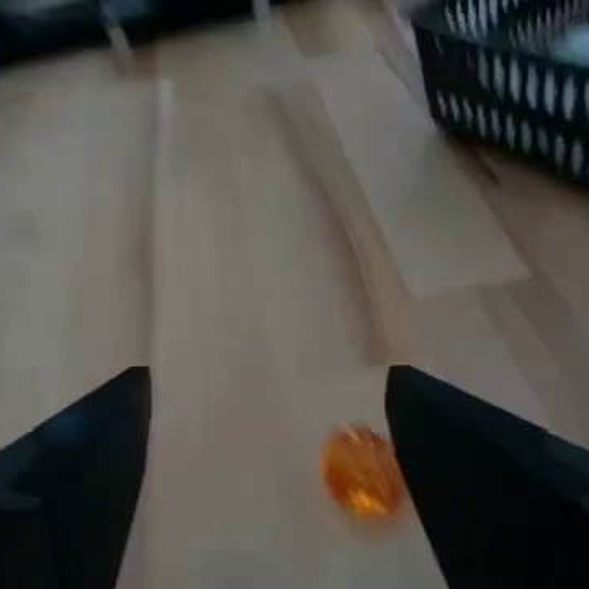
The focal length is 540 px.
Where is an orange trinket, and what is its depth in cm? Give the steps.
Pixel: (362, 468)
Endpoints: (345, 425), (376, 520)
Apparent size = sqrt((376 - 345)**2 + (520 - 425)**2) = 100 px
Actual size ~ 2.7 cm
Depth = focal length * actual size / apparent size = 540 * 2.7 / 100 = 14.6 cm
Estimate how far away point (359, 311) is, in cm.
18.7
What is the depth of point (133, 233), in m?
0.243
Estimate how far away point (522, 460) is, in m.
0.067
